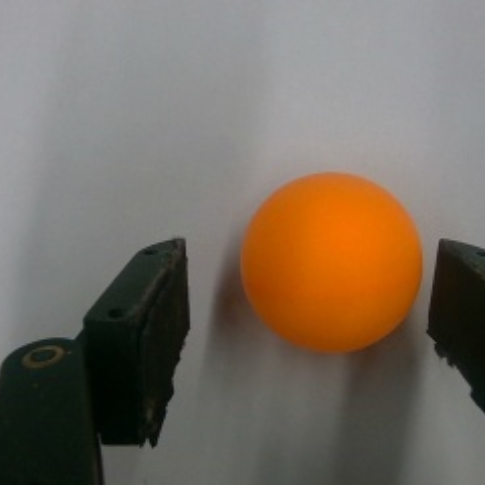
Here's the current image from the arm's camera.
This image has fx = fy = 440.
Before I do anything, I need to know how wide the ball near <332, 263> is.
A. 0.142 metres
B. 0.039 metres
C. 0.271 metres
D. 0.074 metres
B
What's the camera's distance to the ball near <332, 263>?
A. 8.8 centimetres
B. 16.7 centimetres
A
